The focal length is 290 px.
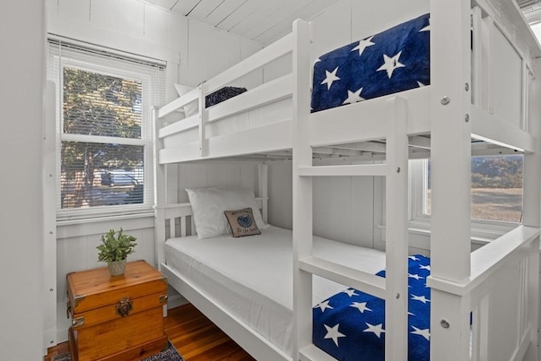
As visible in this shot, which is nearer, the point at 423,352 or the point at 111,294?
the point at 423,352

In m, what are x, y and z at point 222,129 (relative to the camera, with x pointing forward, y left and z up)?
(1.72, 0.29, 0.30)

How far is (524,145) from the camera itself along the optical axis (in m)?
1.31

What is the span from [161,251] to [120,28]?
1834 mm

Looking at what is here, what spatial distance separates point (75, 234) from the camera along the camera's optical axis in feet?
7.05

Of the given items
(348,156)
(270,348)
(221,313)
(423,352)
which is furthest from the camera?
(348,156)

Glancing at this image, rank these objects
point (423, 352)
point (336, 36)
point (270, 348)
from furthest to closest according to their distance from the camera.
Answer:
point (336, 36) → point (270, 348) → point (423, 352)

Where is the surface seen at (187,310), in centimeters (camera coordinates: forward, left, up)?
(252, 71, -112)

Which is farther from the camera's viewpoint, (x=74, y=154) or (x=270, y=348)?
(x=74, y=154)

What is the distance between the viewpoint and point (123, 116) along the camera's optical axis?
242 cm

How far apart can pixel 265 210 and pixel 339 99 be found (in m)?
2.22

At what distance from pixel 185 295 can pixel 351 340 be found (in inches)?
55.4

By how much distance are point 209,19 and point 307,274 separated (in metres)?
2.55

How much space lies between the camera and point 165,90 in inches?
101

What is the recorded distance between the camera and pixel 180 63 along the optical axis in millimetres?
2657

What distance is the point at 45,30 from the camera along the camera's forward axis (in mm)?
271

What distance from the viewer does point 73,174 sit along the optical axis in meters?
2.18

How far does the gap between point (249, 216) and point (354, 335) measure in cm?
175

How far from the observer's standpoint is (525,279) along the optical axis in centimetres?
146

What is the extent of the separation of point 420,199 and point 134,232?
2.28 m

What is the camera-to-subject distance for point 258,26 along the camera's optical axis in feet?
9.37

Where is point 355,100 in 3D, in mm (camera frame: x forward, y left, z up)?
(1002, -291, 273)

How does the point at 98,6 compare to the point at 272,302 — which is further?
the point at 98,6
